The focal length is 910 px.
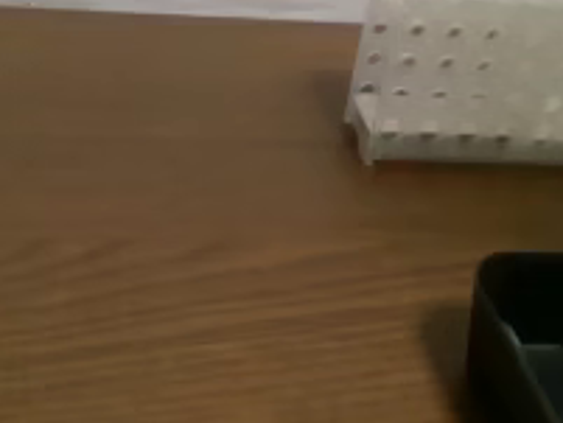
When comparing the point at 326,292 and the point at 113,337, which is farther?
the point at 326,292

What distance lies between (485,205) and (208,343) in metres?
0.187

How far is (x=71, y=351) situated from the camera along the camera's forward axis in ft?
1.165

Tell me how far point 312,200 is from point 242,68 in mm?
145

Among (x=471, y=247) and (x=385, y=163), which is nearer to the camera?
(x=471, y=247)

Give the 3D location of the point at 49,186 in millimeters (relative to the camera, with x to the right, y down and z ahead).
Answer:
(-115, -12, 441)

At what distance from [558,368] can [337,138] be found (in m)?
0.191

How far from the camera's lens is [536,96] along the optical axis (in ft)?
1.648

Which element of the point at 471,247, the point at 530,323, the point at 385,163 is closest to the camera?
the point at 530,323

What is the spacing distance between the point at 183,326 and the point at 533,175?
0.794 feet

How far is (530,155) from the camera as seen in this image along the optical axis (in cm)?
52.4

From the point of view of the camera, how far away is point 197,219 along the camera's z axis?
0.438 m

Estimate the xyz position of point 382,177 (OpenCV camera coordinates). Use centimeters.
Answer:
(5.3, -1.9, 49.5)

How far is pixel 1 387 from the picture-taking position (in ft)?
1.098

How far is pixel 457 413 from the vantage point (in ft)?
1.190

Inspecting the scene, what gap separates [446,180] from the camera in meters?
0.502

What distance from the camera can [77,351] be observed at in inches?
14.00

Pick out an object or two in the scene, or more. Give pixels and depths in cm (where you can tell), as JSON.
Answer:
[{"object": "rack", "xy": [527, 79], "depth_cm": 49.5}, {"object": "tray", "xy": [533, 357]}]
